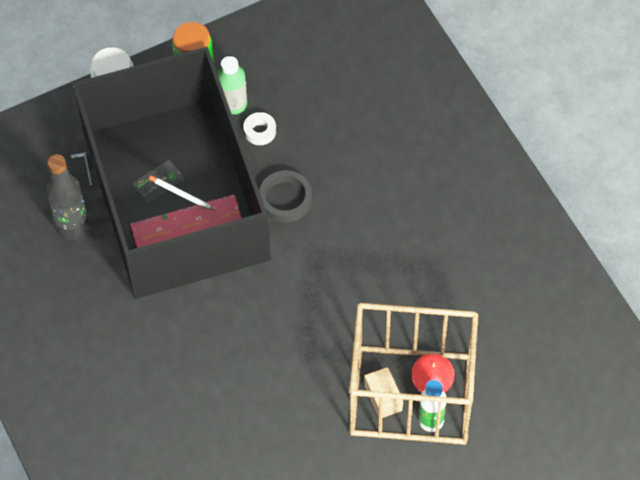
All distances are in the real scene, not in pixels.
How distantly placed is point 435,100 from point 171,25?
136.2 cm

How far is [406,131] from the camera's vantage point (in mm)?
3708

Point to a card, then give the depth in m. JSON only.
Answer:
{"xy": [162, 174], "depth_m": 3.663}

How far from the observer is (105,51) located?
3.651 metres

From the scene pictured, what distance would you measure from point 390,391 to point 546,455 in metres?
0.294

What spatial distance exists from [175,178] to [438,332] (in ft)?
1.920

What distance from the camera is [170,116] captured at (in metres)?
3.727

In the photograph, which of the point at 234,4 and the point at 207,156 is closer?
the point at 207,156

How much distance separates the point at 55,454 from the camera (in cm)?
339.5

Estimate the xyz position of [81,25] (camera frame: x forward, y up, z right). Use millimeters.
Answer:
(4935, 546, -607)

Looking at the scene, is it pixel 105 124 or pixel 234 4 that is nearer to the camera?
pixel 105 124

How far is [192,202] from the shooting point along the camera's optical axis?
3.634 meters

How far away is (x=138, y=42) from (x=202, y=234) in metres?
1.593

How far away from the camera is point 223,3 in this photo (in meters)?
4.963

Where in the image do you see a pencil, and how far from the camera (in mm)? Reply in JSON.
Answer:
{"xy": [180, 192], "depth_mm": 3497}

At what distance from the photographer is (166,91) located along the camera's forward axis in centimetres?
367.4

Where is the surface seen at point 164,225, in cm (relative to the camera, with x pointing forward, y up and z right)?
(351.7, 2.6, -28.2)

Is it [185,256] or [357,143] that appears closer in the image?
[185,256]

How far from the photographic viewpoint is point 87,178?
366.6 centimetres
